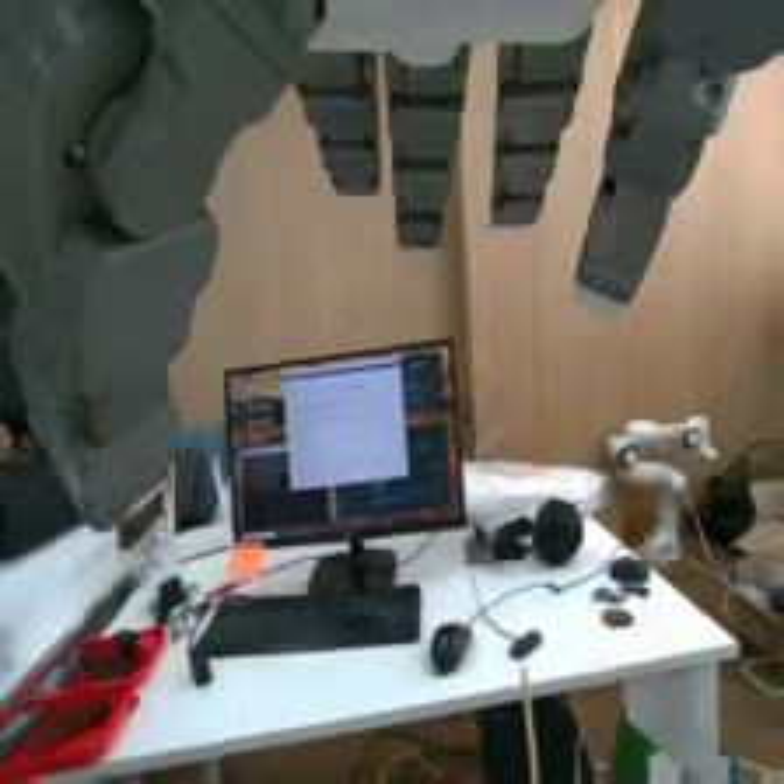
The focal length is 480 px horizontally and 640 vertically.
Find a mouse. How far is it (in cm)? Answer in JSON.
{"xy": [449, 649], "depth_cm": 79.6}
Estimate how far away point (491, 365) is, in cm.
252.5
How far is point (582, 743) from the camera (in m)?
0.931
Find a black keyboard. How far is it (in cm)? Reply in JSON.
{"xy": [316, 621], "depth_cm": 94.1}
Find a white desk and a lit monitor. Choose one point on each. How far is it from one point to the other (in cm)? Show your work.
White desk: at (334, 701), depth ≈ 76.2 cm
Lit monitor: at (348, 446), depth ≈ 109.0 cm
Offset across the image ≈ 28.0 cm
Depth offset = 109.0 − 76.2 = 32.8 cm
Straight-line distance = √(offset across the image² + depth offset²) = √(28.0² + 32.8²) = 43.1 cm
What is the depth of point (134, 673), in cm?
84.2
